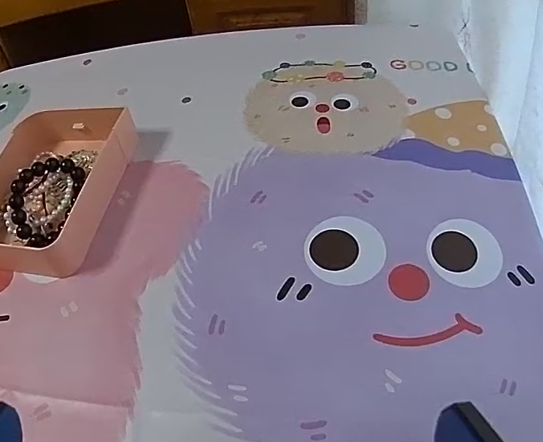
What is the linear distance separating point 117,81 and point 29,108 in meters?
0.125

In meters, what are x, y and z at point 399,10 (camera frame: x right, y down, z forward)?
(0.186, -0.301, 0.641)

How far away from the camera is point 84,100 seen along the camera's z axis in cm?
56.8

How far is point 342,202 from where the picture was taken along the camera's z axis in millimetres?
428

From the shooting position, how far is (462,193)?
0.425 m

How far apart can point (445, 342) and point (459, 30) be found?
0.411 meters

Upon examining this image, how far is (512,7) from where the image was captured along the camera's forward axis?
404 mm

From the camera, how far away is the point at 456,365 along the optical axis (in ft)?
1.077

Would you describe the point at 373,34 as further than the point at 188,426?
Yes

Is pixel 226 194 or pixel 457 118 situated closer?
pixel 226 194

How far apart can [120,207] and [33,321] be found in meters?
0.135

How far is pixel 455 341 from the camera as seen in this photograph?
34.0 cm

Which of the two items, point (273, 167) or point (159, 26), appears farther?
point (159, 26)

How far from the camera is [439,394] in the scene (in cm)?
31.7

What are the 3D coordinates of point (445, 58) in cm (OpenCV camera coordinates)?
(21.5, -20.1, 55.6)

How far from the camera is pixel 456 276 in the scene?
374 millimetres

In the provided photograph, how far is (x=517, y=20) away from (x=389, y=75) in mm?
173
